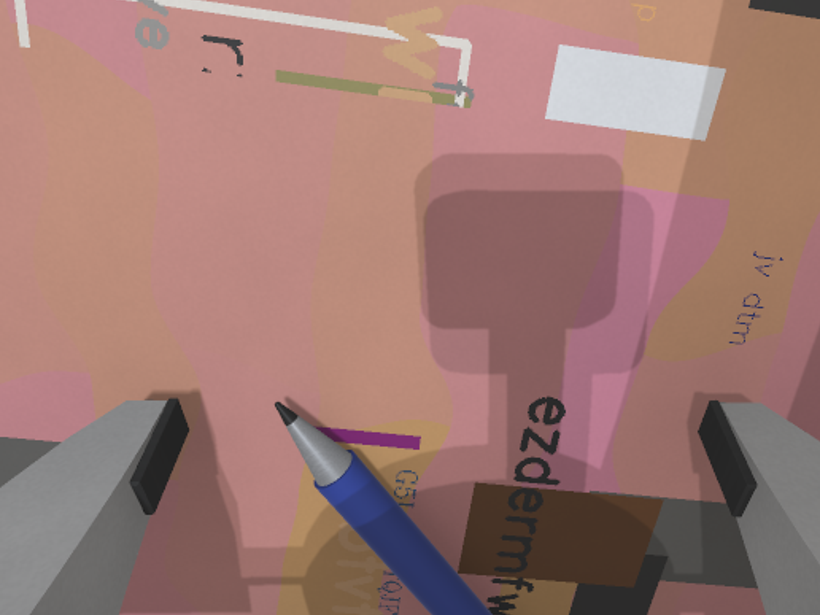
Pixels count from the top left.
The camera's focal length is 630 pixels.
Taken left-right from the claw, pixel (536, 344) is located 18 mm to the right.
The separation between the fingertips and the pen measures 40 mm.
